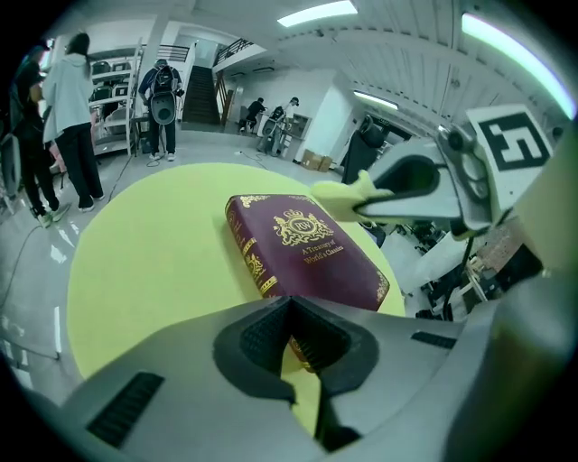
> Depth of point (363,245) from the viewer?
Approx. 31.4 centimetres.
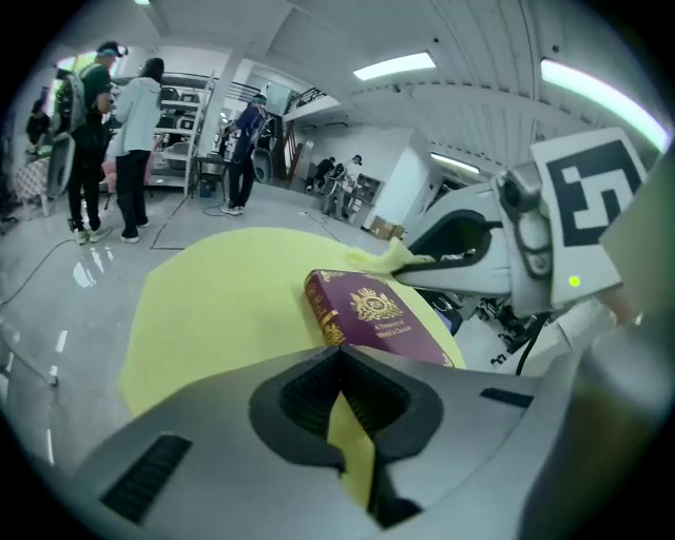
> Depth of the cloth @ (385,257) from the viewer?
Approx. 13.5 centimetres.
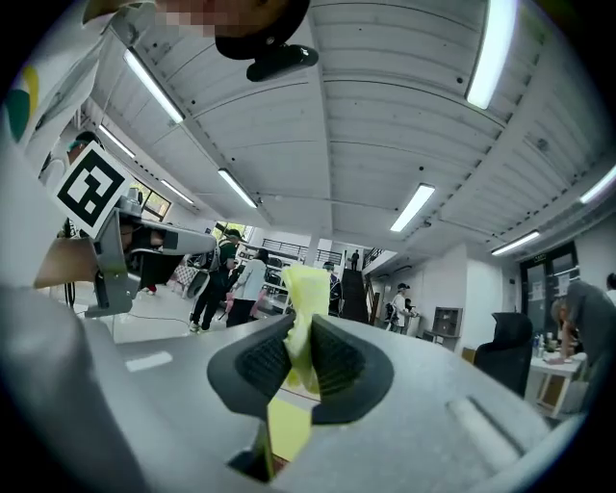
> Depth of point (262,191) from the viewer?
Approx. 299.0 centimetres.
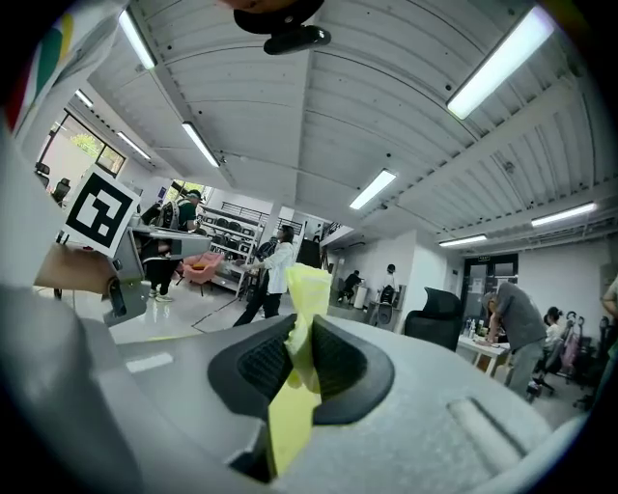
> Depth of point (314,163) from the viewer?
Approx. 230.8 centimetres.
